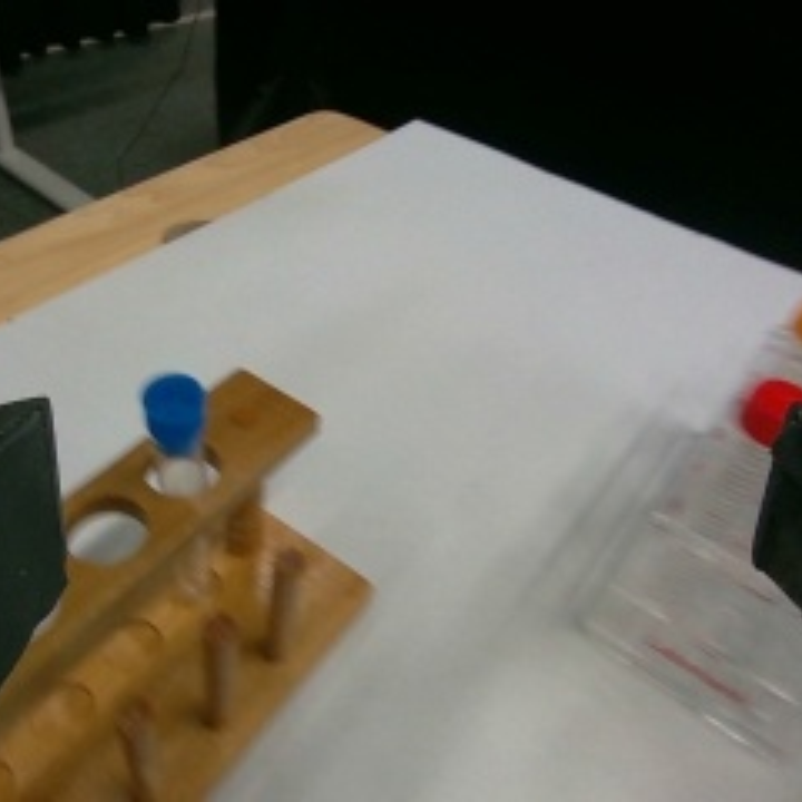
(1) Measure the blue cap at [175, 399] for me, longest side. In millimetres, please.
Solution: 21 millimeters
(2) width of the blue cap at [175, 399], in millimetres?
Solution: 14 millimeters
(3) Estimate the camera's range to the blue cap at [175, 399]. In millimetres, please.
Solution: 187 millimeters
